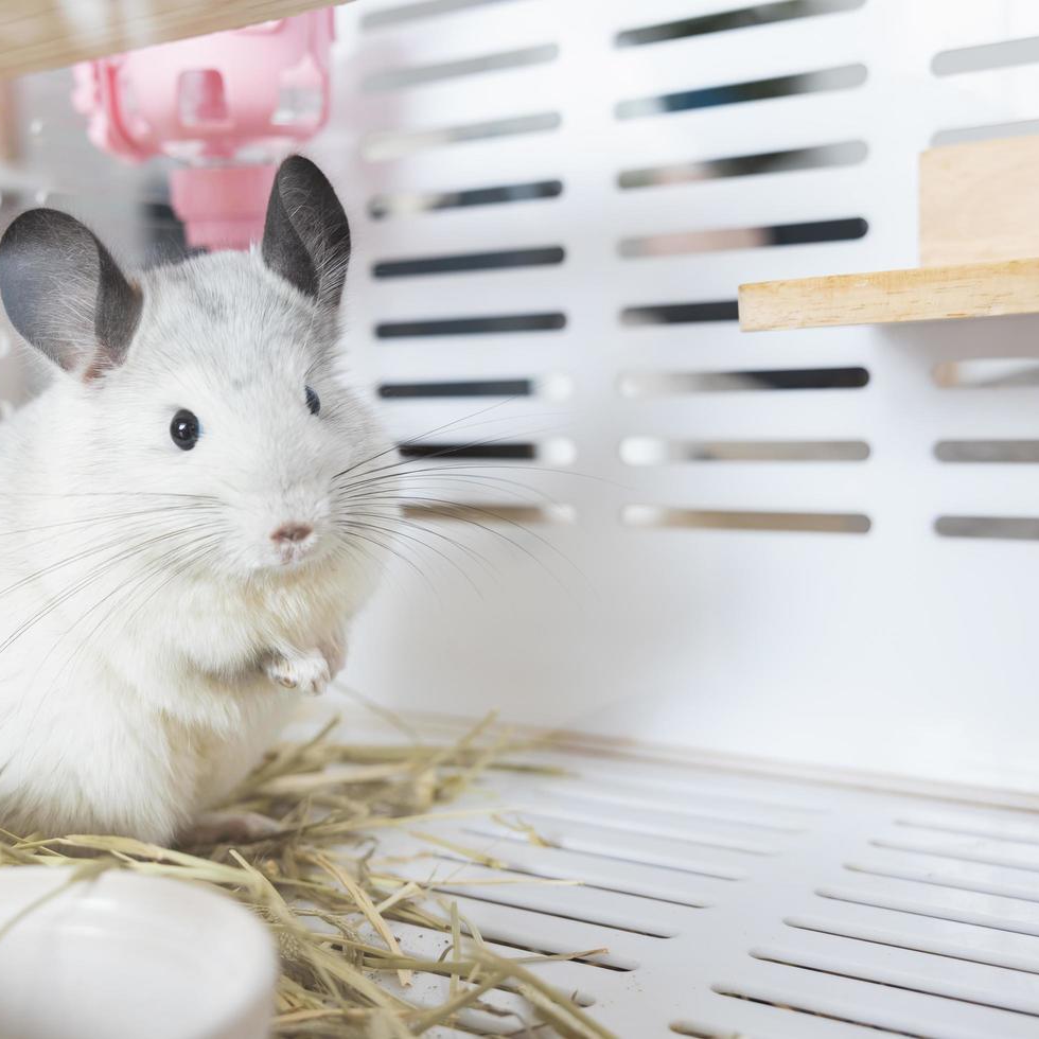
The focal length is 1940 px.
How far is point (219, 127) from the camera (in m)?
0.695
